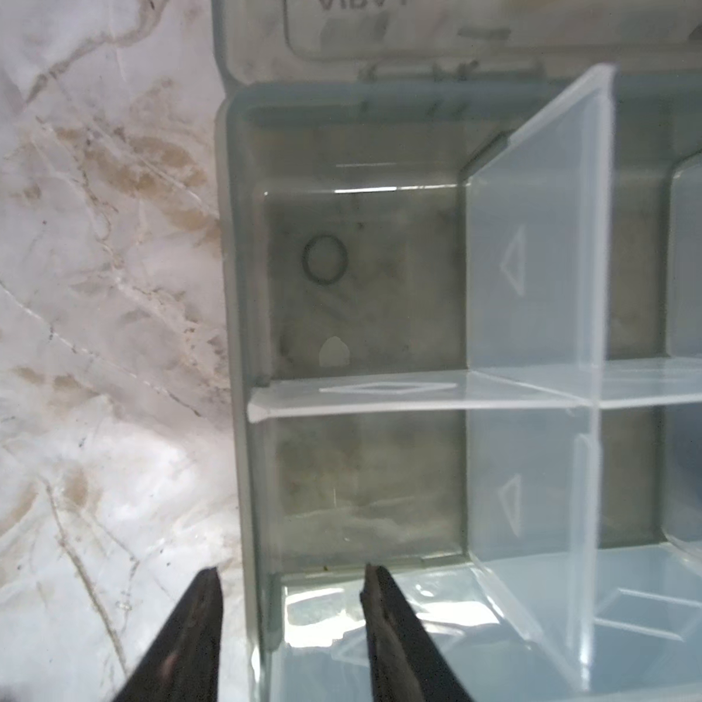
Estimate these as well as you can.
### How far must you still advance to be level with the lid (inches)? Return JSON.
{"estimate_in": 3.9}

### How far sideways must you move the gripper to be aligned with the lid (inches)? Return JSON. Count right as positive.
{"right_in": -0.1}

